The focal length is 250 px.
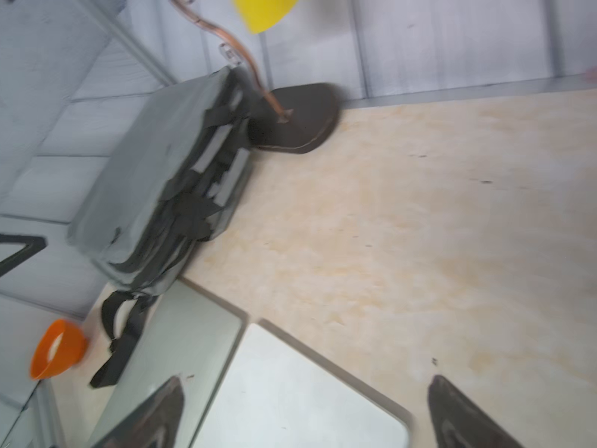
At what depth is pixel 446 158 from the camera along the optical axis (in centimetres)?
29.1

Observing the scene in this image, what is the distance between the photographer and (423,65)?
0.34 meters

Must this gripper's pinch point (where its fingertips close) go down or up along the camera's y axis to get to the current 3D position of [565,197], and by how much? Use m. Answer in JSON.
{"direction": "up", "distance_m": 0.076}

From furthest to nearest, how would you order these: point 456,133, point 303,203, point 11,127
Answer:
point 11,127 > point 303,203 > point 456,133

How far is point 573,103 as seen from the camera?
24.5 cm

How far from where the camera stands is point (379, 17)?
1.068ft

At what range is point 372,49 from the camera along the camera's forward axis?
35.8cm

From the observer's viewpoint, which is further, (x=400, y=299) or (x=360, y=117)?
(x=360, y=117)

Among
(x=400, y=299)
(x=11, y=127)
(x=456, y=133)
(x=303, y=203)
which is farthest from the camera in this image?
(x=11, y=127)

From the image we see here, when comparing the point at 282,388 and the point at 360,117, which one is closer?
the point at 282,388

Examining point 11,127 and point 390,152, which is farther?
point 11,127

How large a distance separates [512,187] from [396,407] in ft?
0.74

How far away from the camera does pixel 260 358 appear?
300mm

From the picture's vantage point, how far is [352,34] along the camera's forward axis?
1.172 ft

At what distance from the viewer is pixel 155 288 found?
0.42 meters

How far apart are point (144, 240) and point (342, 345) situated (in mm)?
325

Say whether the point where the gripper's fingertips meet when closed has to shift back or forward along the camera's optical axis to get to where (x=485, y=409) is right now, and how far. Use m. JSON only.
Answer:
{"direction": "forward", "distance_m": 0.093}

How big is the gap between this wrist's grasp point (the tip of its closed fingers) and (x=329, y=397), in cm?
18.9

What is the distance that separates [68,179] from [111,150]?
0.10 meters

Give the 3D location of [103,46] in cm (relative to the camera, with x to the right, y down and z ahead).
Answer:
(-41.4, -35.1, 56.2)

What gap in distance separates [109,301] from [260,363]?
33.7 centimetres

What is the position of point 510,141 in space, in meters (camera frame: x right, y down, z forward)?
(0.225, -0.081, 0.261)

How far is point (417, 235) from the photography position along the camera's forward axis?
0.890 feet

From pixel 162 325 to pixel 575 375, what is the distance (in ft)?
1.60

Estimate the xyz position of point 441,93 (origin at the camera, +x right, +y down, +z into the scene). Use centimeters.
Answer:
(19.6, -16.6, 34.2)

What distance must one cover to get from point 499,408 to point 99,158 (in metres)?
0.77

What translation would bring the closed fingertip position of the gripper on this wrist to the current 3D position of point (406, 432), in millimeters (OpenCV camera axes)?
(87, 110, 108)
